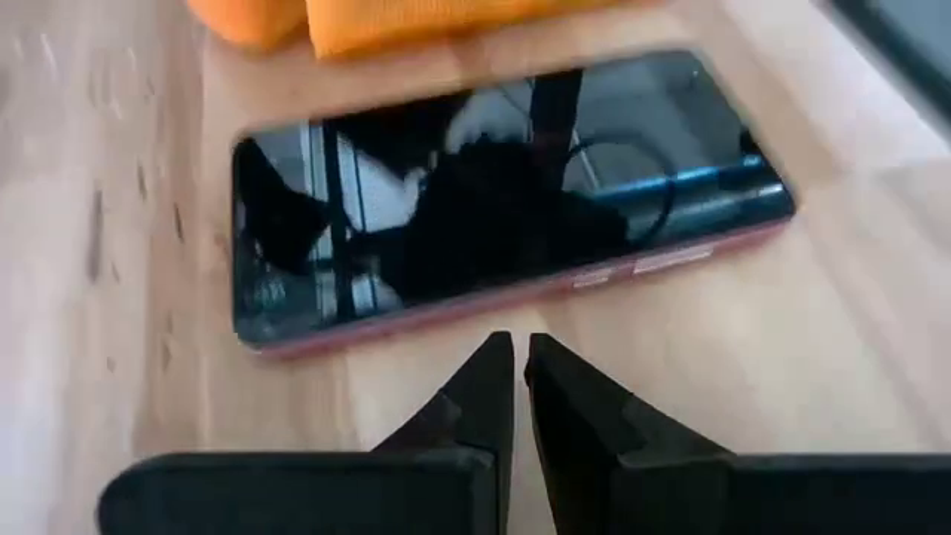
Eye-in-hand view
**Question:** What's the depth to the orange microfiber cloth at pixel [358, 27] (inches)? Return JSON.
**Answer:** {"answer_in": 6.3}

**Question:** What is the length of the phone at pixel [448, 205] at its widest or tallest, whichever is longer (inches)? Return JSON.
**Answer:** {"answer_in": 5.8}

